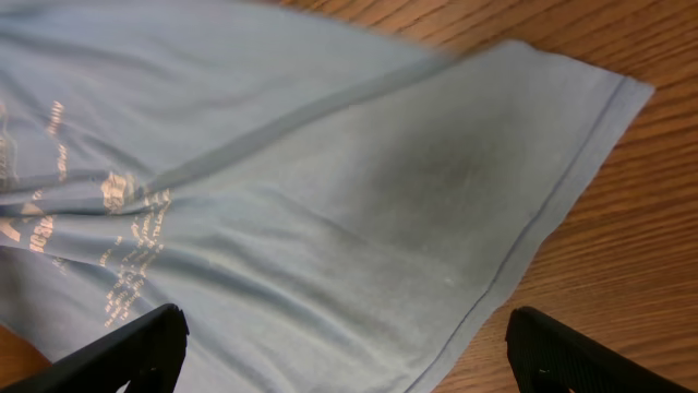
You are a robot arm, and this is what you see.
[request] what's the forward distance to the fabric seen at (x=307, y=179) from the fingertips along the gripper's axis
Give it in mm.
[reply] approximately 159 mm
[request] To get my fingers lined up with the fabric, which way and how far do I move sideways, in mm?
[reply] left 28 mm
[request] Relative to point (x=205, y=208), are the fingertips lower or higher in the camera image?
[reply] lower
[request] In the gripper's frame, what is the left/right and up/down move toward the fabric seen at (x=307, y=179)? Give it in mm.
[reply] left 28 mm; down 22 mm
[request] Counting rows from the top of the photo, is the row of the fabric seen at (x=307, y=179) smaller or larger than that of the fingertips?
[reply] smaller
